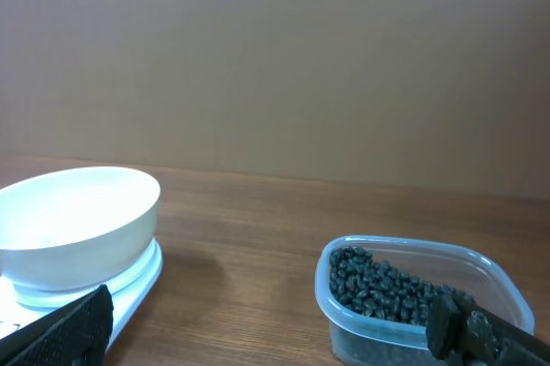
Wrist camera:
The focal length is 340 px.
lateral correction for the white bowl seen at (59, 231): left
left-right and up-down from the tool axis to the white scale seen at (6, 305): 25 centimeters left and 16 centimeters down
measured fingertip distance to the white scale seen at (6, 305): 33 centimeters
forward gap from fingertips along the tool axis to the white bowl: 25 centimeters
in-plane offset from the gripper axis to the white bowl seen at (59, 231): 25 centimeters left and 13 centimeters down
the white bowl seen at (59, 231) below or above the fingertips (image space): above
